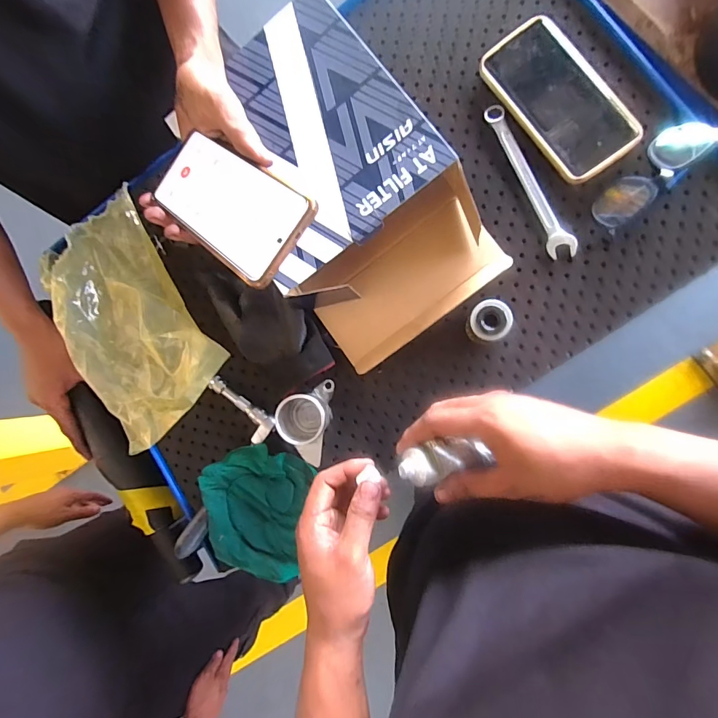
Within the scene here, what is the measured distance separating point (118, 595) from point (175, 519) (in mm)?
222

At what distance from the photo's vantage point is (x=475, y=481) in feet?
1.023

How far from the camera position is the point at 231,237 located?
323mm

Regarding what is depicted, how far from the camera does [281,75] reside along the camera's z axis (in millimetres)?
399

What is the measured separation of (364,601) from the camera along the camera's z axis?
1.038 feet

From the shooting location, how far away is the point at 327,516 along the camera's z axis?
0.356 metres

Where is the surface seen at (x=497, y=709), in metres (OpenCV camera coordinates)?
(0.074, 0.187, 0.222)

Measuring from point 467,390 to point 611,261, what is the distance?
0.613 feet

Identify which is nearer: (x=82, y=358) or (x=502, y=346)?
(x=502, y=346)

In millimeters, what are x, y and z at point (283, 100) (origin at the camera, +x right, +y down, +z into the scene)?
(-72, -246, 396)

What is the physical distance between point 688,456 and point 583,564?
10.0 centimetres

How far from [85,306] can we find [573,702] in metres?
0.532

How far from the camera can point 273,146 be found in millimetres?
397

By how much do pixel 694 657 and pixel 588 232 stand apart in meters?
0.354

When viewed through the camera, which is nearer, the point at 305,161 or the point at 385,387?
the point at 305,161

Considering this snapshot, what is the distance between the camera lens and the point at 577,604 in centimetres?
25.4

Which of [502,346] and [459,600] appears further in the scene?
[502,346]

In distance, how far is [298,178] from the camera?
38.5 centimetres

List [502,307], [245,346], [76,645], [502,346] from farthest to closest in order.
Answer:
[76,645] → [245,346] → [502,346] → [502,307]

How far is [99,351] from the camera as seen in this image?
0.480 metres

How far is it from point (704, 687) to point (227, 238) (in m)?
0.369

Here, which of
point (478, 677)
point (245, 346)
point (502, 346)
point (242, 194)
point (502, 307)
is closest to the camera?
point (478, 677)

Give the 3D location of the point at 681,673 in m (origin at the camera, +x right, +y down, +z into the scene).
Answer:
(0.142, 0.138, 0.184)
